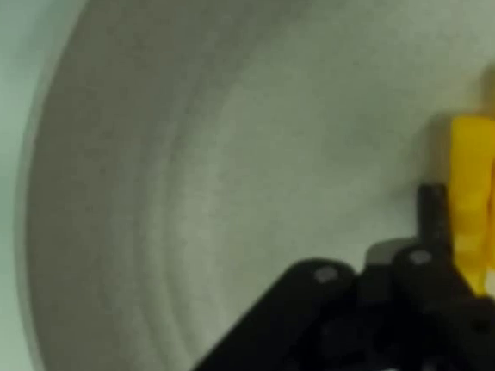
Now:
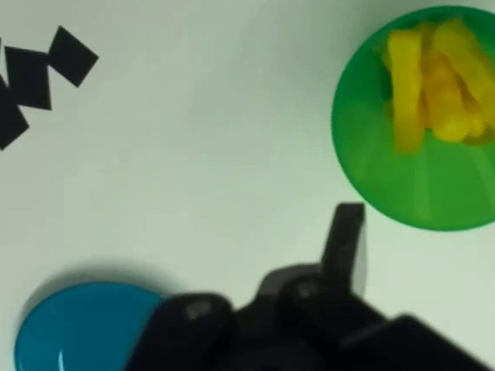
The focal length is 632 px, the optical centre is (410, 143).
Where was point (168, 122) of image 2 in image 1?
out of view
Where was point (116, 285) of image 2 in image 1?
out of view
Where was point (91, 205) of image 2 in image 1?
out of view
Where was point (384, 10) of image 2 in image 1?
out of view
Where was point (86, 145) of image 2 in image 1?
out of view
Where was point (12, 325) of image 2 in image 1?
out of view
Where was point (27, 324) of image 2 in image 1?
out of view
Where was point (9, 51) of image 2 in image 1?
out of view
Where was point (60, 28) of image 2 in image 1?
out of view
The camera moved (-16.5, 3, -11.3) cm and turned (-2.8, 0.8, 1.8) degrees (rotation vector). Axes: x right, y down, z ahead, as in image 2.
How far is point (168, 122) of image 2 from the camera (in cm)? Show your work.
Match in image 1: out of view, so can't triangulate
Estimated depth ≈ 29.2 cm
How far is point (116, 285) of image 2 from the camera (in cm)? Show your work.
Match in image 1: out of view, so can't triangulate
Estimated depth ≈ 30.8 cm
